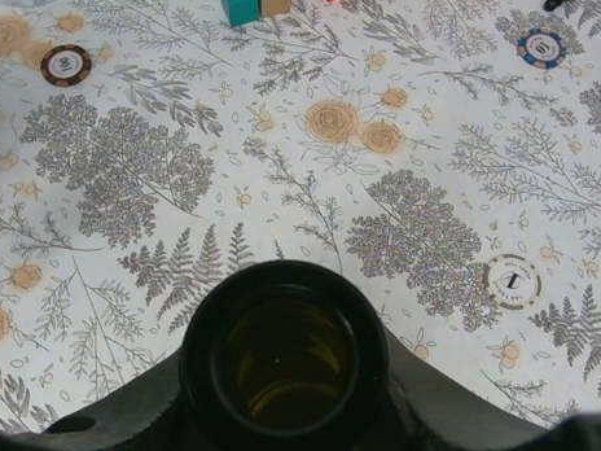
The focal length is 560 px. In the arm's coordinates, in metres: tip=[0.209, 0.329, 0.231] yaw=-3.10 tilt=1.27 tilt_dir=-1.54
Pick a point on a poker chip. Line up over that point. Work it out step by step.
Poker chip: pixel (68, 64)
Where the gripper would land: (293, 321)
Offset right in the image ≈ -0.178 m
Offset up in the image ≈ 0.269 m
Image right, in the arm's axes = (cos(yaw), sin(yaw)) = (cos(-3.10), sin(-3.10)) = (-0.999, -0.042)
Image up, in the arm's axes = (-sin(yaw), cos(yaw)) = (0.042, -0.999)
Move = offset right × image right + offset up × image up = -0.178 × (-0.999, -0.042) + 0.269 × (0.042, -0.999) = (0.189, -0.261) m
New position = tip + move = (0.209, 0.329) + (0.189, -0.261) = (0.398, 0.068) m
Length of the move = √(0.189² + (-0.261)²) = 0.322 m
Lined up before moving (within 0.02 m)? 0.322 ≥ 0.02, so no
